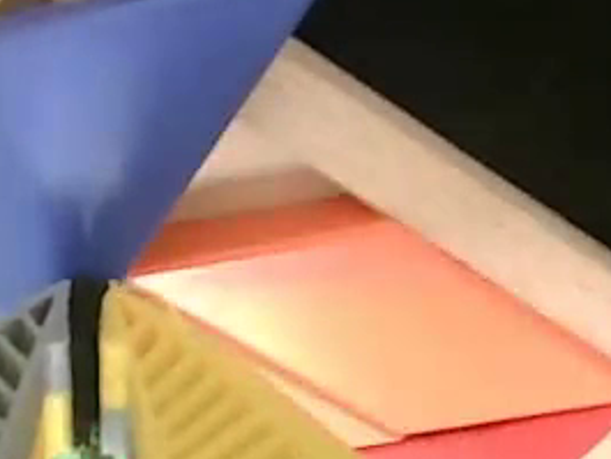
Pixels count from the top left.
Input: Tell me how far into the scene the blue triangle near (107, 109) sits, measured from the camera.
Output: 4.3 inches
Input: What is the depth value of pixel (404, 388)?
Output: 5.7 inches
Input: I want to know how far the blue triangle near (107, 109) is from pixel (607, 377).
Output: 3.1 inches
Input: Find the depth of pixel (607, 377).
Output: 5.8 inches
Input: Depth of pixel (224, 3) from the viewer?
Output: 4.1 inches
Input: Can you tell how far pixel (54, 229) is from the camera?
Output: 4.6 inches
